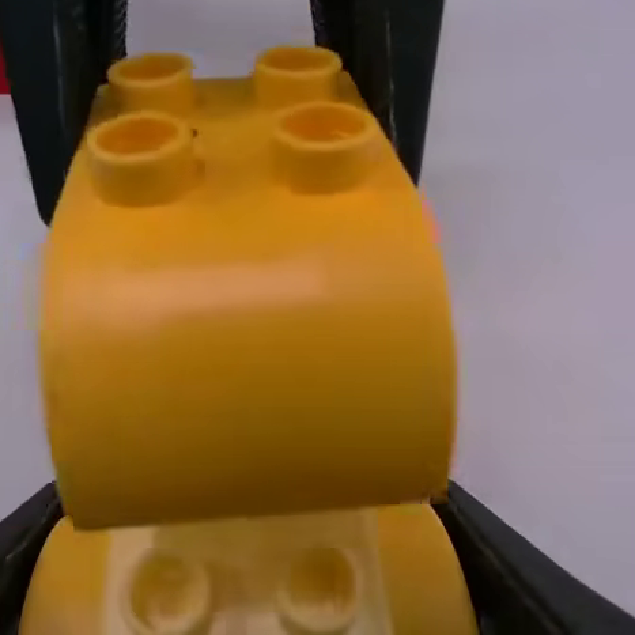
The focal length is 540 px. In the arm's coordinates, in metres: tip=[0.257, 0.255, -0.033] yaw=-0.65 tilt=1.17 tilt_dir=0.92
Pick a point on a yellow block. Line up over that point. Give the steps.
Yellow block: at (249, 336)
Going straight down, the gripper lands at: (253, 510)
Gap right in the picture ≈ 0.001 m
Gap up in the picture ≈ -0.008 m (measured parallel to the ground, though from here the point appears above the landing spot)
Picture right, in the arm's axes = (cos(yaw), sin(yaw)) = (cos(-0.65), sin(-0.65)) = (0.796, -0.605)
Picture up, in the arm's axes = (-sin(yaw), cos(yaw)) = (0.605, 0.796)
Move = gap right × picture right + gap up × picture up = 0.001 × (0.796, -0.605) + (-0.008) × (0.605, 0.796) = (-0.004, -0.007) m
Goal = tip + move = (0.257, 0.255) + (-0.004, -0.007) = (0.253, 0.248) m
Distance to move = √((-0.004)² + (-0.007)²) = 0.008 m
Lined up to begin with (within 0.02 m)? 0.008 < 0.02, so yes
